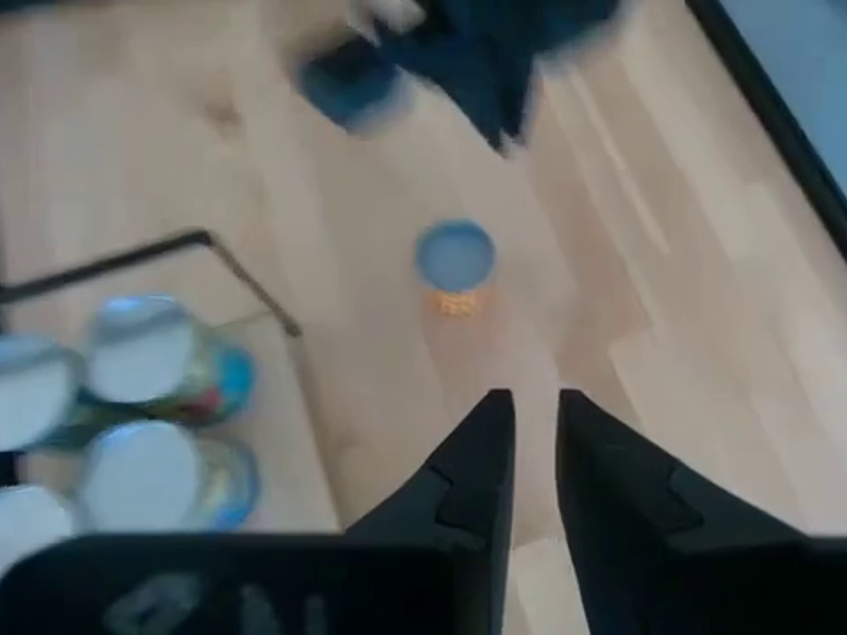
1. If I wanted my jaws lined up with the can at (166, 369), how far would I slide sideways in cm? Roughly is fine. Answer in a sentence.
I'd say 20 centimeters to the left.
2. Camera distance of the can at (166, 369) in cm? Roughly is fine. Tell me briefly.
33 centimeters or so.
